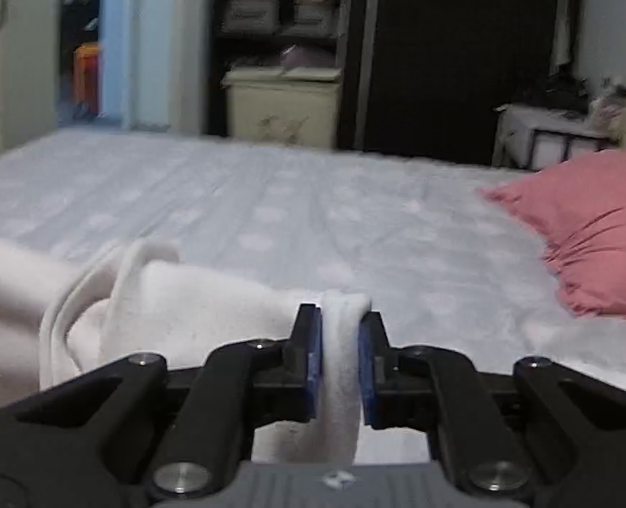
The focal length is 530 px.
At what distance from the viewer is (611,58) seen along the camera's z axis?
1818 mm

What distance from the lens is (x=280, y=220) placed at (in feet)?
3.66

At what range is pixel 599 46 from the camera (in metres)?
1.95

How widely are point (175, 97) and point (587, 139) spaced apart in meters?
1.87

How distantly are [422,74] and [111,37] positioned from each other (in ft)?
7.73

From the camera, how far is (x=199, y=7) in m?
2.31

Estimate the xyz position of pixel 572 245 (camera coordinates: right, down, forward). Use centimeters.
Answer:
(50.4, -0.8, 97.2)

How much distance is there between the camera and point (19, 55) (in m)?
2.04

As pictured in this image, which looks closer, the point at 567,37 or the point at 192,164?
the point at 192,164

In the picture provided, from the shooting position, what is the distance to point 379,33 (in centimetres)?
229.9

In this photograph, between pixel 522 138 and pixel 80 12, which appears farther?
pixel 80 12

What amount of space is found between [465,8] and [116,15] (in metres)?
2.47

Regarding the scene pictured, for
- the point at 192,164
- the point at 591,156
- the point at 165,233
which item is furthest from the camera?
the point at 192,164

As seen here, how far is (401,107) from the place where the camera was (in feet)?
7.88

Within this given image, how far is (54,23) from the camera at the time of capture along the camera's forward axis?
239.7cm

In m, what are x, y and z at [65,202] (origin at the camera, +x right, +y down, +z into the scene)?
(-0.551, -0.104, 1.114)

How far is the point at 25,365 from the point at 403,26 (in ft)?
7.95

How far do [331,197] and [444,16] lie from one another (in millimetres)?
1437

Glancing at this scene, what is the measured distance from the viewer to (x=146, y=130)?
3561 millimetres

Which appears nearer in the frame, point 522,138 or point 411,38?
point 522,138

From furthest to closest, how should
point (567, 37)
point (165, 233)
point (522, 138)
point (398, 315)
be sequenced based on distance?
point (567, 37) > point (522, 138) > point (165, 233) > point (398, 315)

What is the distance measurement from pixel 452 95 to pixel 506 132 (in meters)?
0.43

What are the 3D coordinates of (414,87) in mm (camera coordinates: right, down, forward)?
(461, -759, 2361)
